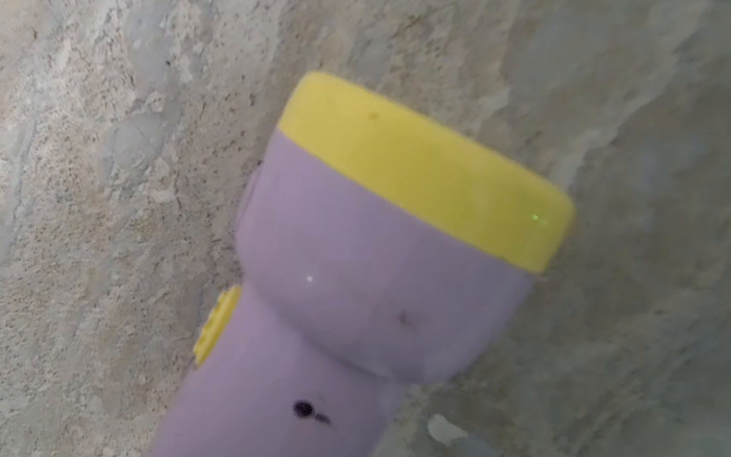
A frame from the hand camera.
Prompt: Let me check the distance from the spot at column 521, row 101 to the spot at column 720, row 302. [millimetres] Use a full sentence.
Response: The Euclidean distance from the spot at column 521, row 101 to the spot at column 720, row 302 measures 46 mm.

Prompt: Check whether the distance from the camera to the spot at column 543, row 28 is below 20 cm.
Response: Yes.

